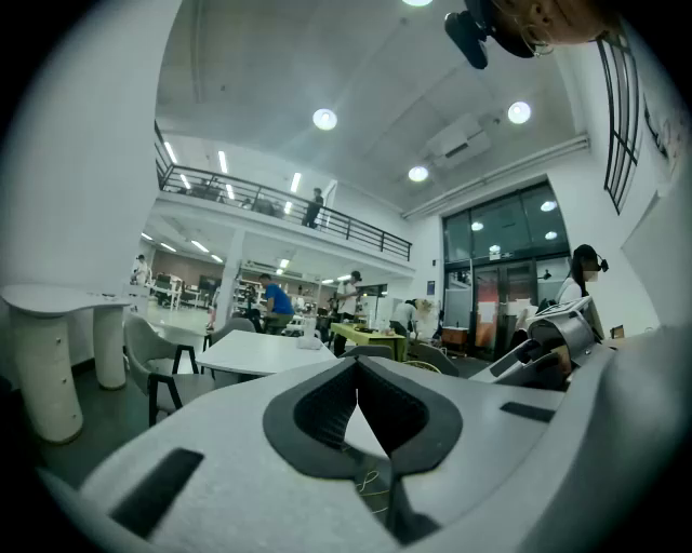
- What depth does the camera see the spot at (x=329, y=242) at, in m?
= 4.13
- I'd like to know how much farther the spot at (x=283, y=162) is than the spot at (x=489, y=213) from where the camera is. In m, please.
= 0.98
- Which has more distance from the camera: the spot at (x=377, y=151) or the spot at (x=439, y=362)?
= spot at (x=377, y=151)
- Along the viewing direction, how far away is the spot at (x=311, y=241), in m?
= 3.95
- What is the Euclidean distance between the spot at (x=377, y=151) and the spot at (x=489, y=213), in m?
= 3.75
- How far into the scene is the spot at (x=277, y=200), counting from the camera, in m?
= 4.03
